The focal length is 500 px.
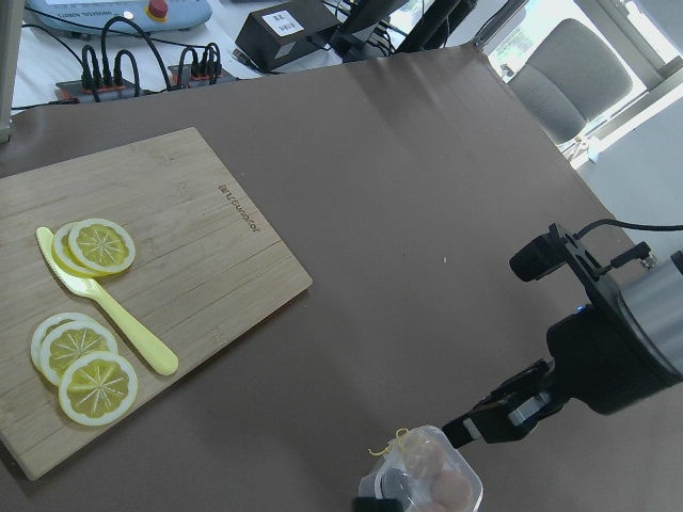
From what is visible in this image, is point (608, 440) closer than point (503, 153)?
Yes

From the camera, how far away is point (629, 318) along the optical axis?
363 mm

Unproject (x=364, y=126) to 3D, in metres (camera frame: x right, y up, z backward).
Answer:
(0.038, 0.225, -0.840)

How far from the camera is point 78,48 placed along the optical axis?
0.690m

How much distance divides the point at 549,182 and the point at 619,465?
63.4 cm

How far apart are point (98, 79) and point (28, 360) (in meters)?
0.428

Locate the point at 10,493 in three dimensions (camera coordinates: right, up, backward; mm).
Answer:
(-239, -169, -354)

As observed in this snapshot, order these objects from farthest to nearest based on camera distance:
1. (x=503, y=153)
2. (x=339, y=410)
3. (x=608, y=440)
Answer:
(x=503, y=153)
(x=608, y=440)
(x=339, y=410)

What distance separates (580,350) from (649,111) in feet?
7.501

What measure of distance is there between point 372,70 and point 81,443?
0.800 meters

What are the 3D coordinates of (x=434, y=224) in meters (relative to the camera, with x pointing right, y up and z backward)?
(0.153, 0.057, -0.817)

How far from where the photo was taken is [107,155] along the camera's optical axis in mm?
514

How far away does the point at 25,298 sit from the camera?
0.406m

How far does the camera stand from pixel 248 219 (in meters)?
0.578

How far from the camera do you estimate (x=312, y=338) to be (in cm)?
56.9

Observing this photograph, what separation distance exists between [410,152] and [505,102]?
1.666 feet

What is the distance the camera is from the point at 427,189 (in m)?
0.854

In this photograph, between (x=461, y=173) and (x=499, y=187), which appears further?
(x=499, y=187)

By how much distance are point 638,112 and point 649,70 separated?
0.603 feet

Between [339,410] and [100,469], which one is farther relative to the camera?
[339,410]

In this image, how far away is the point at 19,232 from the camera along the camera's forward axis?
42.9cm

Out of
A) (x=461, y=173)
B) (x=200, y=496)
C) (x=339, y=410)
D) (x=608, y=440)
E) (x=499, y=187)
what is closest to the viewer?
(x=200, y=496)

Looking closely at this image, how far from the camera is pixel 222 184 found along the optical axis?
1.910ft
